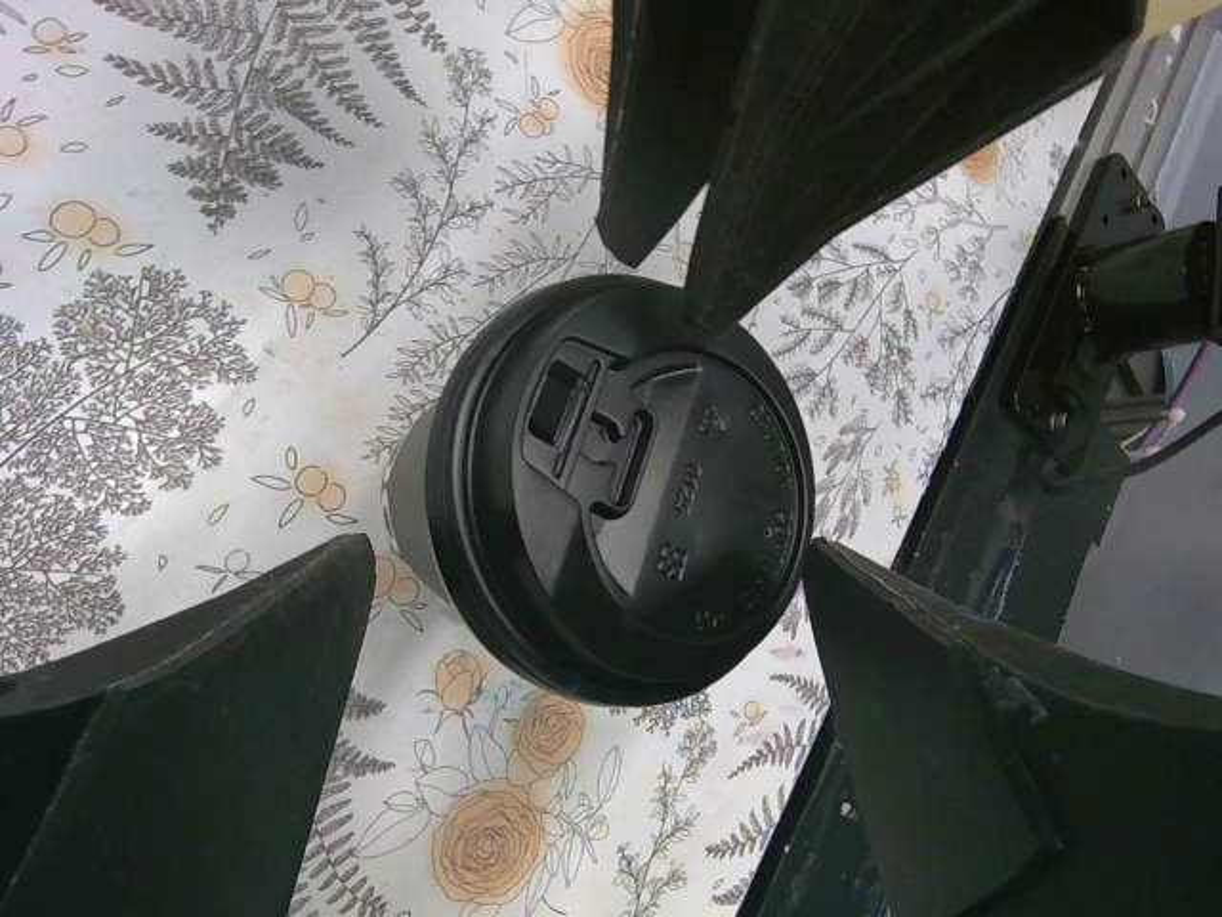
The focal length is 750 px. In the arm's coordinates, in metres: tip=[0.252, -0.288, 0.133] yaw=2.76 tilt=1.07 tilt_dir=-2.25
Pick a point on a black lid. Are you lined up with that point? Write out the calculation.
Black lid: pixel (617, 476)
Spot straight below the gripper: (589, 555)
Error right in the image ≈ 0.001 m
Error up in the image ≈ 0.016 m
Image right, in the arm's axes = (cos(yaw), sin(yaw)) = (cos(2.76), sin(2.76)) = (-0.928, 0.372)
Image up, in the arm's axes = (-sin(yaw), cos(yaw)) = (-0.372, -0.928)
Move = error right × image right + error up × image up = 0.001 × (-0.928, 0.372) + 0.016 × (-0.372, -0.928) = (-0.007, -0.014) m
Target = tip + move = (0.252, -0.288) + (-0.007, -0.014) = (0.245, -0.302) m
Distance to move = √((-0.007)² + (-0.014)²) = 0.016 m
Lined up (within 0.02 m)? 0.016 < 0.02, so yes
